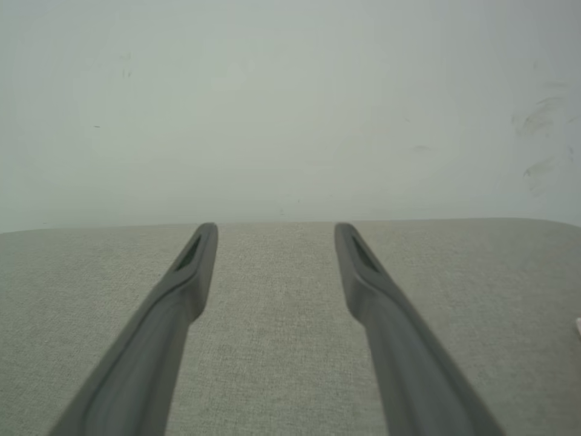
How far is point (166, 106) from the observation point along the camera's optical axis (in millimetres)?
560

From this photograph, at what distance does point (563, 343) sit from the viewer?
9.25 inches

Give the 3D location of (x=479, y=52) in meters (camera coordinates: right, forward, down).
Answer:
(0.301, 0.479, -0.265)

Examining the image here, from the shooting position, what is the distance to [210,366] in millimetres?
231

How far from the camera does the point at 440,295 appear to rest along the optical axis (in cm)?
28.9

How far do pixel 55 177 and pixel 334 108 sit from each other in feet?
2.152

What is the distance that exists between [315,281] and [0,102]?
2.589 ft

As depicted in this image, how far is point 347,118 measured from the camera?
0.542 m

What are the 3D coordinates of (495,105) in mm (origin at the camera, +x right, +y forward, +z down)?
(345, 510, -190)

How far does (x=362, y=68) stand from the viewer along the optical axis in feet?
1.652

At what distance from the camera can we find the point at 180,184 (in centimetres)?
63.0

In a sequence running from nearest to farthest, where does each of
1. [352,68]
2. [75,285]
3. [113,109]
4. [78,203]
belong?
[75,285], [352,68], [113,109], [78,203]

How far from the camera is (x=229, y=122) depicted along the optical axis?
56.3 centimetres

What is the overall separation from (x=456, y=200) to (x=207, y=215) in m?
0.512

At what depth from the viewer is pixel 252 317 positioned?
276 mm

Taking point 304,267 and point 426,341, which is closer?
point 426,341

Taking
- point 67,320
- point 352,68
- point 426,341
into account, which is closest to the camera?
point 426,341

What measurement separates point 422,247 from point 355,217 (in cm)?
25.9

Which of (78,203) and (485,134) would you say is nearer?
(485,134)

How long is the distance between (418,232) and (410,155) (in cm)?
21.2

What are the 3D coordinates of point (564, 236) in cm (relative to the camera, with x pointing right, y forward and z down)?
(34.3, 37.9, 2.3)

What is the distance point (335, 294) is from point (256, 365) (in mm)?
105

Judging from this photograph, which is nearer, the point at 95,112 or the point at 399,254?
the point at 399,254
